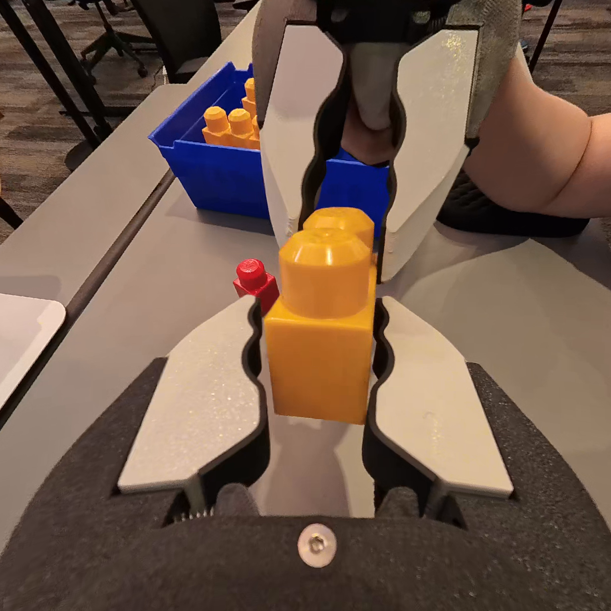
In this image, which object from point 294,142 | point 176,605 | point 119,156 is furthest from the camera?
point 119,156

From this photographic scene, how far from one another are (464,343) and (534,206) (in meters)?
0.176

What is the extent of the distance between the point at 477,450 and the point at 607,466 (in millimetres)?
278

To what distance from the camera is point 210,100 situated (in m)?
0.465

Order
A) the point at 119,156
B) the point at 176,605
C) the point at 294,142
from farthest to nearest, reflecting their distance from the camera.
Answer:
the point at 119,156 > the point at 294,142 > the point at 176,605

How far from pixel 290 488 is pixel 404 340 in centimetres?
20.6

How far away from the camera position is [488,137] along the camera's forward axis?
0.926ft

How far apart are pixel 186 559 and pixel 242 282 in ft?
0.921

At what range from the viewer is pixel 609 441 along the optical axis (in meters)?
0.243

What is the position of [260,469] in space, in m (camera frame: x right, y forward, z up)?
(-0.010, 0.075, -0.039)

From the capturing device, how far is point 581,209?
1.090 feet

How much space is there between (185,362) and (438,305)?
0.985ft

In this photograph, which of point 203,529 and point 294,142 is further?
point 294,142

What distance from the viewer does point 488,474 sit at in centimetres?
6.1

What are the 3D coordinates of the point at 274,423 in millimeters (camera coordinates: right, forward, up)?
(-26, 280, -105)

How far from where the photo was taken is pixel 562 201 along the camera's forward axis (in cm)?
33.6

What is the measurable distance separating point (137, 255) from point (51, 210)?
185 mm

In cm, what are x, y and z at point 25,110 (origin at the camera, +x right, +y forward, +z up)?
(-194.8, 243.1, 135.2)

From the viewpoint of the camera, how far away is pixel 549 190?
325mm

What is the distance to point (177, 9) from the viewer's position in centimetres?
112.6

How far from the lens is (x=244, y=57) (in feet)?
2.739

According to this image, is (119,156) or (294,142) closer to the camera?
(294,142)
